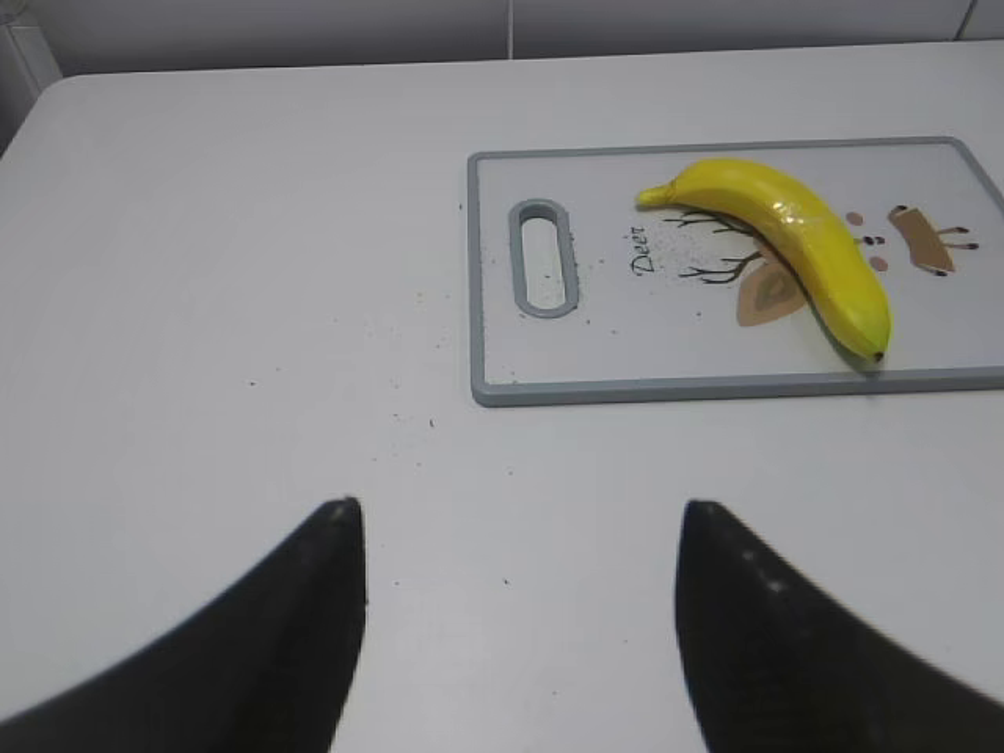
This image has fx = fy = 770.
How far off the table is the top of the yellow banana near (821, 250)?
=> 3.9 cm
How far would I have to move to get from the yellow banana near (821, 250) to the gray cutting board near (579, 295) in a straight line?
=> 14.2 cm
